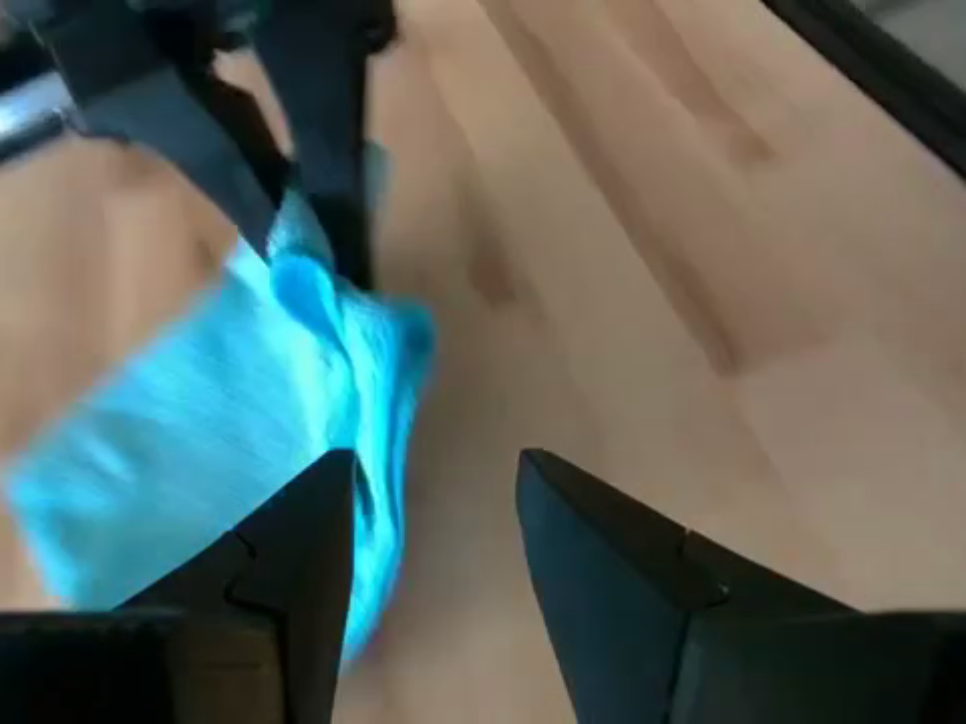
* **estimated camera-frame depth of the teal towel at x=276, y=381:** 25 cm
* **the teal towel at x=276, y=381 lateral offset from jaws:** Left 5 cm
